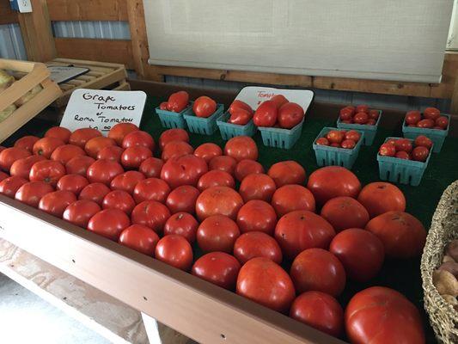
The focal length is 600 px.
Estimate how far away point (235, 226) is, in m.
1.251
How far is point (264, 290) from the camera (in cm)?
111.1
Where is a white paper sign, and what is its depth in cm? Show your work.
Pixel: (102, 109)
Edge pixels: (64, 113), (143, 104)
Size in the image = sqrt((143 - 64)^2 + (113 - 104)^2) = 80 px
Physical size: about 23.6 cm
Depth = focal length * physical size / size in the image = 600 * 23.6 / 80 = 177.0 cm
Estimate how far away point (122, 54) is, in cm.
223.0
